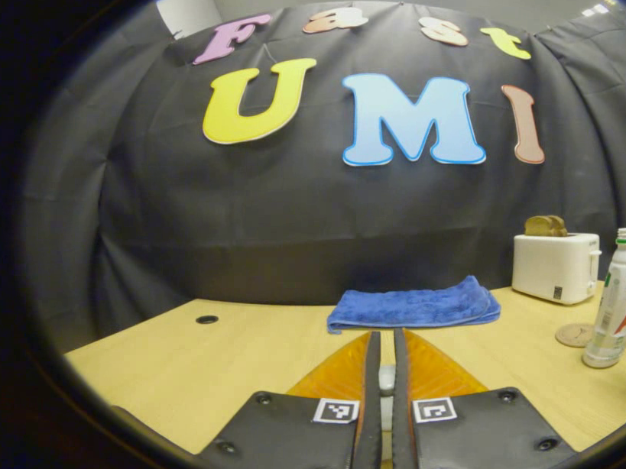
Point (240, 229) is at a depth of 0.62 meters.
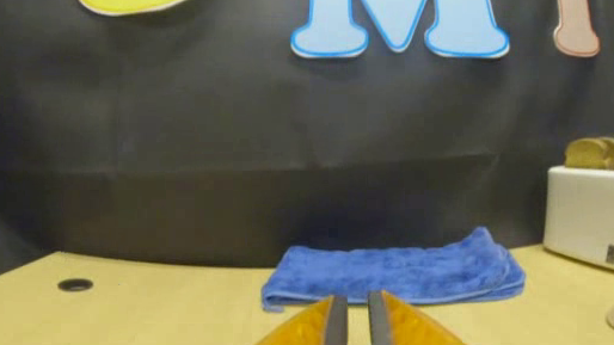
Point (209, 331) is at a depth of 0.40 meters.
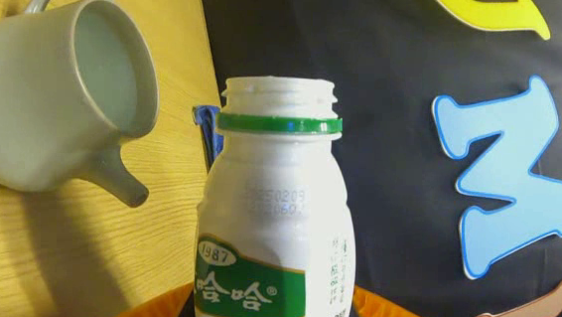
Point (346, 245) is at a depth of 0.09 meters.
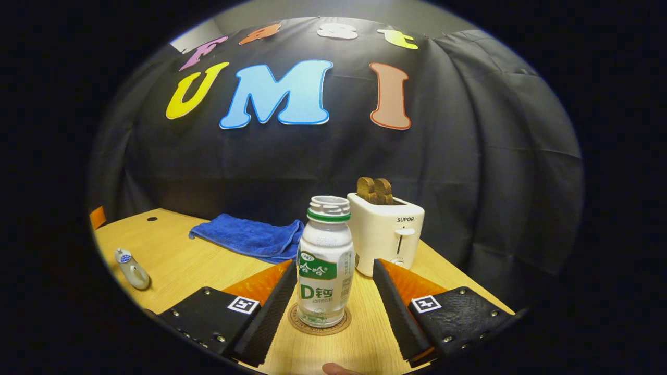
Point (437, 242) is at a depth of 0.50 meters.
